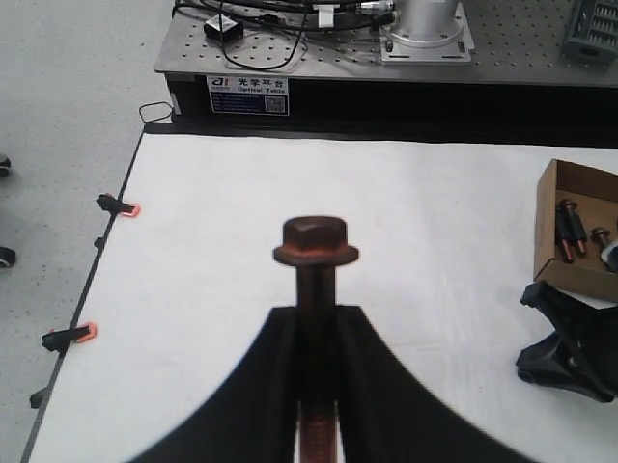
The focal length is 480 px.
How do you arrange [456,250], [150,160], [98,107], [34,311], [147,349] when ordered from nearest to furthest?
[147,349], [456,250], [150,160], [34,311], [98,107]

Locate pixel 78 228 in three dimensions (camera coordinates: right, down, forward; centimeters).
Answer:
(-72.1, 5.4, 150.0)

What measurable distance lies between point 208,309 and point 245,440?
1.539 feet

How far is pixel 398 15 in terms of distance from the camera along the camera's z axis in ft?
2.206

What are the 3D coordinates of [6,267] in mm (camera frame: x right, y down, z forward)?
(-893, 168, 1417)

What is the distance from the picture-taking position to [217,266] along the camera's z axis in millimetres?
547

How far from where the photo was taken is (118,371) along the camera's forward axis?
18.85 inches

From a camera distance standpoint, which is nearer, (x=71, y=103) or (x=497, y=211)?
(x=497, y=211)

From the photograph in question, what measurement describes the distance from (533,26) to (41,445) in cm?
81.5

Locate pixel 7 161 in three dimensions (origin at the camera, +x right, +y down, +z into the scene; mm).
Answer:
(-1028, -167, 1637)

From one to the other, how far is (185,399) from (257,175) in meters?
0.287

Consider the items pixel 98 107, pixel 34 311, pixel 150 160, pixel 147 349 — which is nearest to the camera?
pixel 147 349

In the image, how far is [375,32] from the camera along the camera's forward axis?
717mm

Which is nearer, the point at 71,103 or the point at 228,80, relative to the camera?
the point at 228,80

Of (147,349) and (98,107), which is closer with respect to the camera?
(147,349)

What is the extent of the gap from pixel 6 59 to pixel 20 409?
4.953ft

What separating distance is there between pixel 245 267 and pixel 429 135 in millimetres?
332

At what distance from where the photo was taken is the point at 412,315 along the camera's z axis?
51.0cm

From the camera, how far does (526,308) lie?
0.514 meters

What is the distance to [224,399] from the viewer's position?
0.076m

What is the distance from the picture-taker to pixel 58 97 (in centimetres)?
186.4

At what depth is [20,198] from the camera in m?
1.574

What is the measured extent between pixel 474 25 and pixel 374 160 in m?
0.282
